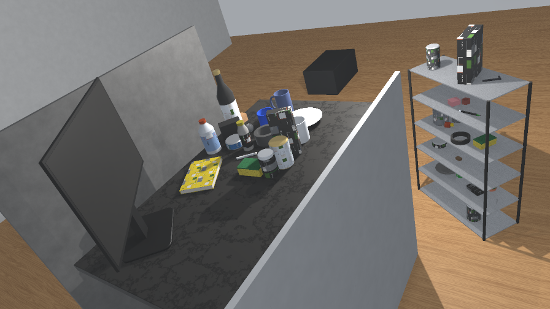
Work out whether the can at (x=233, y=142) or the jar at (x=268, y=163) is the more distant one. The can.
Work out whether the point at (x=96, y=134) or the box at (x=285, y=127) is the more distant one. The box at (x=285, y=127).
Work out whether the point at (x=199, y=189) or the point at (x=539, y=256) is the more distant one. The point at (x=539, y=256).
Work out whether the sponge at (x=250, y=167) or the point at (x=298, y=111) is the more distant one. The point at (x=298, y=111).
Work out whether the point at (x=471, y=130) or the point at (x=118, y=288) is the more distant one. The point at (x=471, y=130).
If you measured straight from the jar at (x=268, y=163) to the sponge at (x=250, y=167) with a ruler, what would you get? Around 0.10 m.
